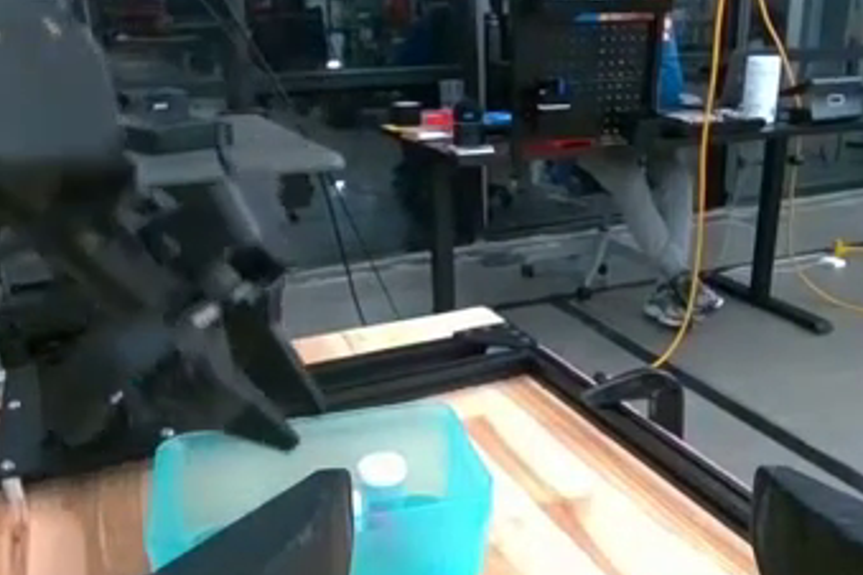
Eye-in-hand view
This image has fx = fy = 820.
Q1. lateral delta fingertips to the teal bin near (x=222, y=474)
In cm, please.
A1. Left 16.9 cm

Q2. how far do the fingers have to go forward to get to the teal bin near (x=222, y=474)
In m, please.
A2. 0.339 m

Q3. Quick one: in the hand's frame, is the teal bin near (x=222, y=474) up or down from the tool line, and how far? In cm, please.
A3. Down 18.2 cm

